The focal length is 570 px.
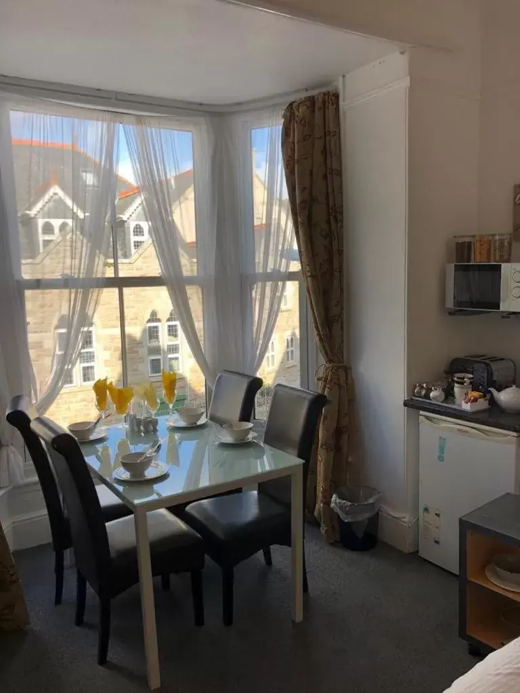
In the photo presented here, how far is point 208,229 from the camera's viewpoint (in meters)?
3.70

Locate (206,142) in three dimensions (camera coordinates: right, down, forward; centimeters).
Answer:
(-34, -131, 365)

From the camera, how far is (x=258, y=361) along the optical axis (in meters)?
3.78

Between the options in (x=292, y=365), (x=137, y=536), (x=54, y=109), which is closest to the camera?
(x=137, y=536)

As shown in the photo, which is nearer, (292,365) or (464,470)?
(464,470)

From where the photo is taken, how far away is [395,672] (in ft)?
7.06

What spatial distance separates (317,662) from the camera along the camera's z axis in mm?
2209

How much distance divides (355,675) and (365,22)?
267 cm

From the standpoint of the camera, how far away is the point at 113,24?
7.82 ft

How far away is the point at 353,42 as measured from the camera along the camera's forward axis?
8.63 feet

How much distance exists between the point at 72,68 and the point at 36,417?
179 centimetres

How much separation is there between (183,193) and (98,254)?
691mm

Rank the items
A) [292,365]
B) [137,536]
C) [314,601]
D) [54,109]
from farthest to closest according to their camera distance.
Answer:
[292,365] → [54,109] → [314,601] → [137,536]

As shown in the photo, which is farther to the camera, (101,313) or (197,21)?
(101,313)

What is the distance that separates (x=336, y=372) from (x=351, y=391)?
0.50ft

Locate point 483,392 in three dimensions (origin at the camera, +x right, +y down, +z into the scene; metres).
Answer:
(1.13, 0.23, 2.86)

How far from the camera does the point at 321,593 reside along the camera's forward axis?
2.68 meters

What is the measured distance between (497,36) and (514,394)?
6.02ft

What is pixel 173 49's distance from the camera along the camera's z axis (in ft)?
8.74

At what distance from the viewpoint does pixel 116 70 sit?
2945 mm

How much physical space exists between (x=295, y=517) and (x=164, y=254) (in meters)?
1.86

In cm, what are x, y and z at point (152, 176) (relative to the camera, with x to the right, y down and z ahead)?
(-66, -103, 346)

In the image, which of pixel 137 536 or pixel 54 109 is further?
pixel 54 109
